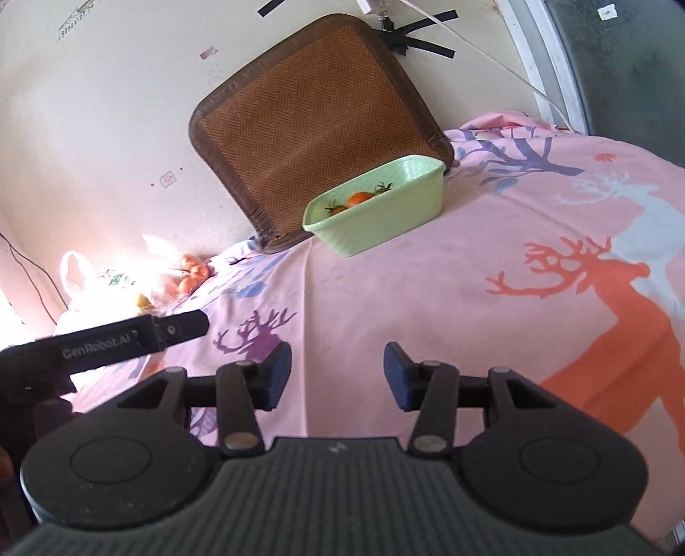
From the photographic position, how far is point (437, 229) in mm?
301

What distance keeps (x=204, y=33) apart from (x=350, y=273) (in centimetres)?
51.2

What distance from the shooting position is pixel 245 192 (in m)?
0.55

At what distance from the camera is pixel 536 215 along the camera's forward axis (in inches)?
9.35

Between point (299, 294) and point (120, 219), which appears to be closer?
point (299, 294)

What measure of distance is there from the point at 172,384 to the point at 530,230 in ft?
0.86

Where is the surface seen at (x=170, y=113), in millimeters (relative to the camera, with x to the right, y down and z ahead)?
(-309, -303, 481)

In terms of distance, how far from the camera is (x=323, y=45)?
16.84 inches

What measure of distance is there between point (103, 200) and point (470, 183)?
0.70 m

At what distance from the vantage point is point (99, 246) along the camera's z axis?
1.948 ft

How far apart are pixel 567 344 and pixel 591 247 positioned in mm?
91

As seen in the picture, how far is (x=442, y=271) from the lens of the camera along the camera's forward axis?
0.24m

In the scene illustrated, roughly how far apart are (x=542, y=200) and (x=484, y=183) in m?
0.10

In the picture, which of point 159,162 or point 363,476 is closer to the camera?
point 363,476

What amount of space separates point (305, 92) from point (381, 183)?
209 mm

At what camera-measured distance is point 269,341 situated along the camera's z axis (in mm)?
277

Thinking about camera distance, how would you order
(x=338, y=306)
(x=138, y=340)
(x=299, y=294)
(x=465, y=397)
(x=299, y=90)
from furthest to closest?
(x=299, y=90)
(x=299, y=294)
(x=338, y=306)
(x=138, y=340)
(x=465, y=397)

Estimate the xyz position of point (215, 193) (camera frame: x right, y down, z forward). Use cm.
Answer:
(-22.9, -15.4, 56.2)

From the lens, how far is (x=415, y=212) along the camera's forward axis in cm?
32.0

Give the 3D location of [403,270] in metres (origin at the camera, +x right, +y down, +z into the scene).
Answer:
(0.059, -0.005, 0.272)

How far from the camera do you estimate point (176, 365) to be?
32.2 centimetres

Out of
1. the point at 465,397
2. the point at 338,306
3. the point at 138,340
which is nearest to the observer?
the point at 465,397

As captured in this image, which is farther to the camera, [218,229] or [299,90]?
[218,229]
